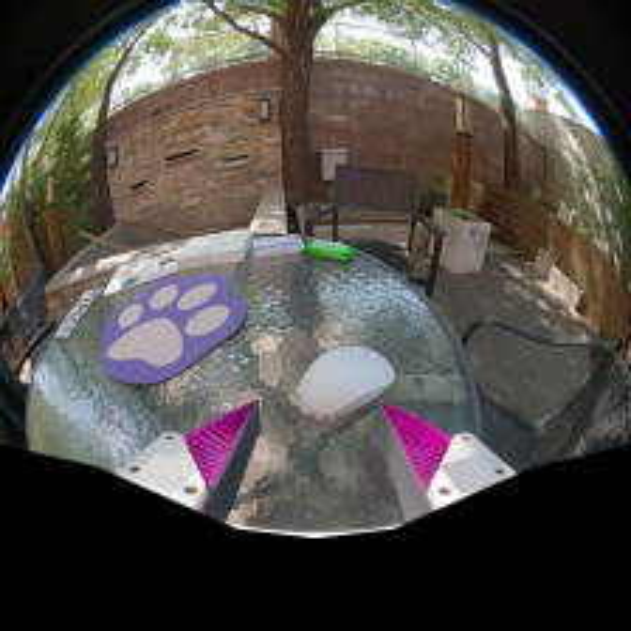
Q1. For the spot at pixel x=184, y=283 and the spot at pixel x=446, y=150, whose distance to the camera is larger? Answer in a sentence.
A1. The spot at pixel x=446, y=150 is deeper.

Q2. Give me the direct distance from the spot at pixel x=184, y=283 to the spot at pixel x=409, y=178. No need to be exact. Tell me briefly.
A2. ~1.3 m

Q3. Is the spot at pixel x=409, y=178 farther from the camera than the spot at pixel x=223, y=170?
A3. no

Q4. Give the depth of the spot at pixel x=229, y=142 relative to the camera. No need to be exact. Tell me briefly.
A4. Depth: 2.3 m.

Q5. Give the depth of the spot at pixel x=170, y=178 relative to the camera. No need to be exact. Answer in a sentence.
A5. The depth is 2.4 m.

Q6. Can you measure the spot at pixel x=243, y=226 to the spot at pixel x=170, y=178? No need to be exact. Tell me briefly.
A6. Straight line: 1.3 m.

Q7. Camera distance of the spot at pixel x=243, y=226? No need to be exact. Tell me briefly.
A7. Somewhere near 3.0 m.

